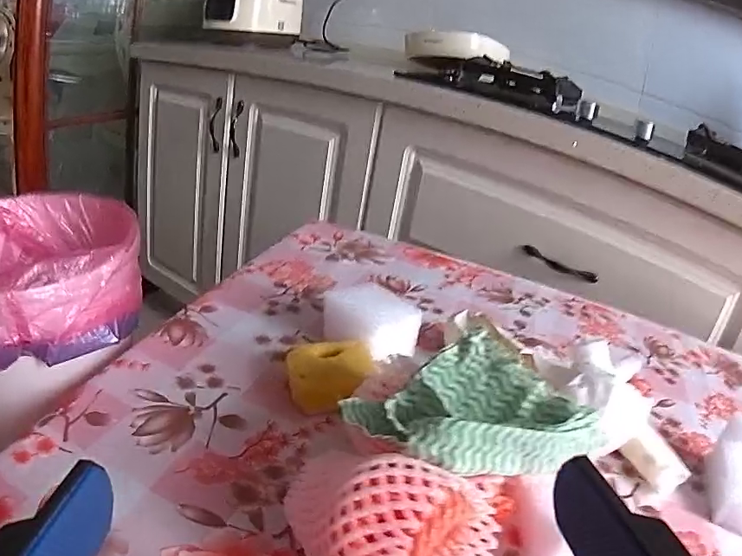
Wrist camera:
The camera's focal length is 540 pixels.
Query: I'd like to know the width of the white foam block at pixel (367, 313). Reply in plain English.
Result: 8.3 cm wide.
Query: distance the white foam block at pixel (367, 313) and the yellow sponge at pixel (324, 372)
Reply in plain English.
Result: About 6.8 cm apart.
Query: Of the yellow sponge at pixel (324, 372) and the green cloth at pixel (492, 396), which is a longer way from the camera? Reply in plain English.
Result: The yellow sponge.
